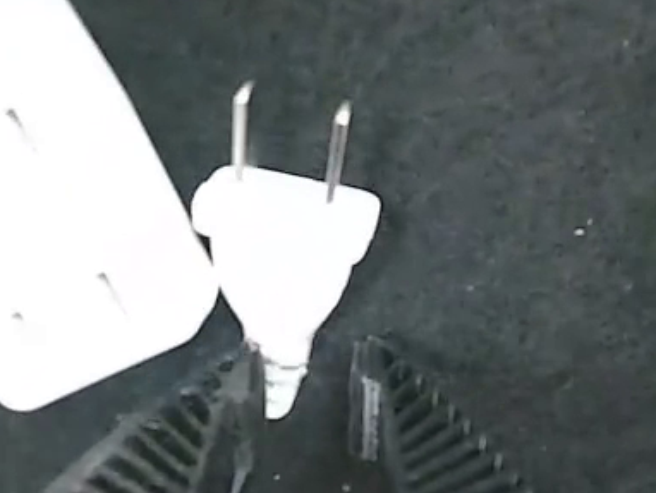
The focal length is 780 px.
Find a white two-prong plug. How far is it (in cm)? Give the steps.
Pixel: (289, 236)
Edges: (193, 213), (350, 277)
Apparent span = √((350 − 193)² + (277 − 213)²) = 170 px
Physical span ≈ 2.5 cm
Distance from the camera = focal length × physical span ÷ apparent span = 780 × 2.5 ÷ 170 = 11.5 cm
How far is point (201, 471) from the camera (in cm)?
10.0
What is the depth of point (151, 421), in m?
0.108
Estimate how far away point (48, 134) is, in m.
0.095
